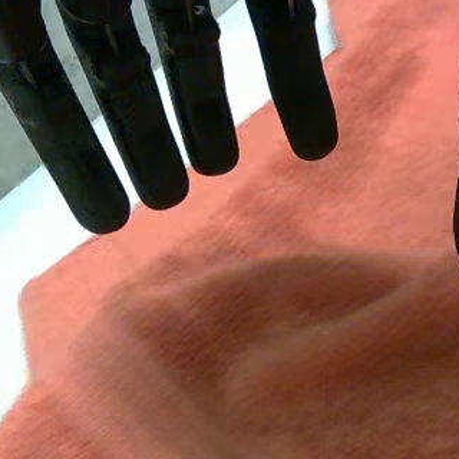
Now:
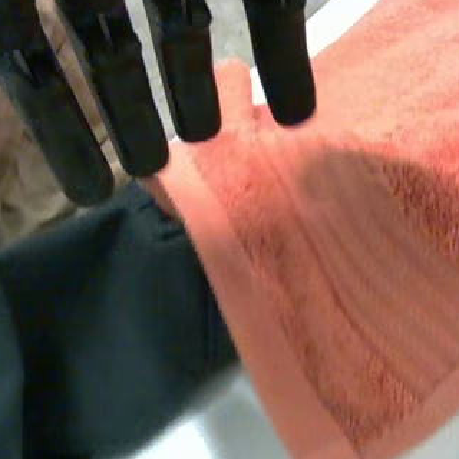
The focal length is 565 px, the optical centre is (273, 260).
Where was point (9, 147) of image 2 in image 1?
out of view
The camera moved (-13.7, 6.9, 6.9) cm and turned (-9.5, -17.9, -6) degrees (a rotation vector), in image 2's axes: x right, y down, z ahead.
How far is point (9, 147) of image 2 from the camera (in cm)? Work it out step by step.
Same point in image 1: out of view, so can't triangulate
Depth by eye ≈ 35.4 cm
